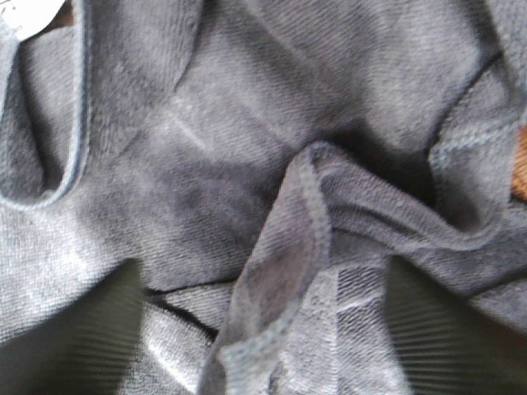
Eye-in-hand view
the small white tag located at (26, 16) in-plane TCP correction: Left by 3 in / up by 3 in
